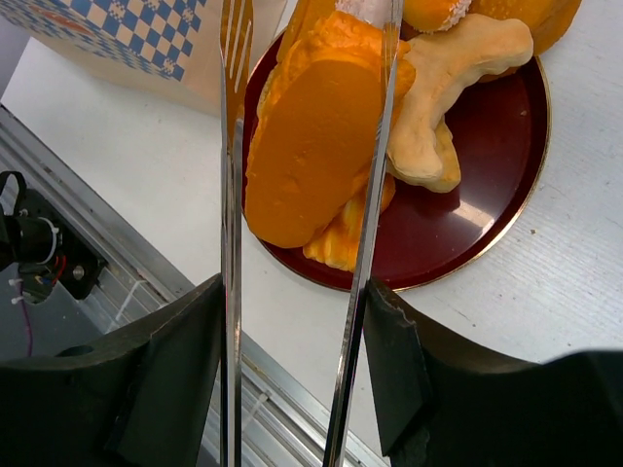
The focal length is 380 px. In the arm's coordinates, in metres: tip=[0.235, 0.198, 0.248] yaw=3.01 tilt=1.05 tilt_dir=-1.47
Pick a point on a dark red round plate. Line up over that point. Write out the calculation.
Dark red round plate: at (431, 233)
Where the gripper would land: (396, 283)
Offset right in the image ≈ 0.033 m
Offset up in the image ≈ 0.046 m
Image right, in the arm's axes = (cos(yaw), sin(yaw)) = (cos(3.01), sin(3.01)) = (-0.991, 0.131)
Image up, in the arm's axes = (-sin(yaw), cos(yaw)) = (-0.131, -0.991)
Move = offset right · image right + offset up · image up = 0.033 · (-0.991, 0.131) + 0.046 · (-0.131, -0.991) = (-0.039, -0.041) m
Goal = tip + move = (0.235, 0.198) + (-0.039, -0.041) = (0.196, 0.157) m
Distance to move = √((-0.039)² + (-0.041)²) = 0.057 m
Lined up already (within 0.02 m)? 0.057 ≥ 0.02, so no
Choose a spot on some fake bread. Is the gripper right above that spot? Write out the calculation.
Fake bread: at (312, 145)
Where the gripper would land: (396, 283)
Offset right in the image ≈ -0.036 m
Offset up in the image ≈ 0.096 m
Image right, in the arm's axes = (cos(yaw), sin(yaw)) = (cos(3.01), sin(3.01)) = (-0.991, 0.131)
Image up, in the arm's axes = (-sin(yaw), cos(yaw)) = (-0.131, -0.991)
Move = offset right · image right + offset up · image up = -0.036 · (-0.991, 0.131) + 0.096 · (-0.131, -0.991) = (0.023, -0.100) m
Goal = tip + move = (0.235, 0.198) + (0.023, -0.100) = (0.258, 0.098) m
Distance to move = √(0.023² + (-0.100)²) = 0.103 m
Lined up (within 0.02 m)? 0.103 ≥ 0.02, so no
